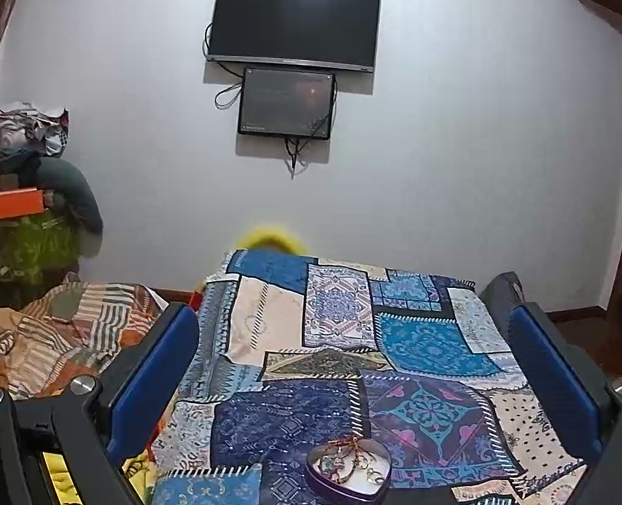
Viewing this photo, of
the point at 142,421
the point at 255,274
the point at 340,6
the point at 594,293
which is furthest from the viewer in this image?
the point at 594,293

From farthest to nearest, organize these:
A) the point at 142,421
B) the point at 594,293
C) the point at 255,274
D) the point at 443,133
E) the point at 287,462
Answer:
the point at 594,293
the point at 443,133
the point at 255,274
the point at 287,462
the point at 142,421

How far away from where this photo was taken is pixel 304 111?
4.815ft

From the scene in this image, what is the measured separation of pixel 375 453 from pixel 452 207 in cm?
149.6

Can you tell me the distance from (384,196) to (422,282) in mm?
717

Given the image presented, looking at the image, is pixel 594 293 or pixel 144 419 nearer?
pixel 144 419

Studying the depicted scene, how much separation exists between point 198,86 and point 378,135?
842 mm

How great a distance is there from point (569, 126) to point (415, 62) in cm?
95.9

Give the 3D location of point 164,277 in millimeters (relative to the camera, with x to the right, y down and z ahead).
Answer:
(-722, 140, 1739)

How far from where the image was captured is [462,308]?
3.133 ft

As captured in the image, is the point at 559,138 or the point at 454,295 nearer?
the point at 454,295

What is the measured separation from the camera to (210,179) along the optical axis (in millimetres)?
1612

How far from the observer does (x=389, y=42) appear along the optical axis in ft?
4.778

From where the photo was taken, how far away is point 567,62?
148.1cm

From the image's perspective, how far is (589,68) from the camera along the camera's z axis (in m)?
1.488

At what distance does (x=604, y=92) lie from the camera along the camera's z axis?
152.8 centimetres

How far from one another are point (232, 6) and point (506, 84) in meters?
1.360

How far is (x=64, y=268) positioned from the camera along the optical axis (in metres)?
1.497

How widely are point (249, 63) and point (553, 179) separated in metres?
1.644

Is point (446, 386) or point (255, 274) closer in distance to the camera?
point (446, 386)

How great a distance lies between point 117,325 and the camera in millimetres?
980

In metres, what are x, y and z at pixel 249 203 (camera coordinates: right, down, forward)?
(-0.279, -0.215, 1.651)

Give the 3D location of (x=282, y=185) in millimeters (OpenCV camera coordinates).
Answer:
(-128, -293, 1634)
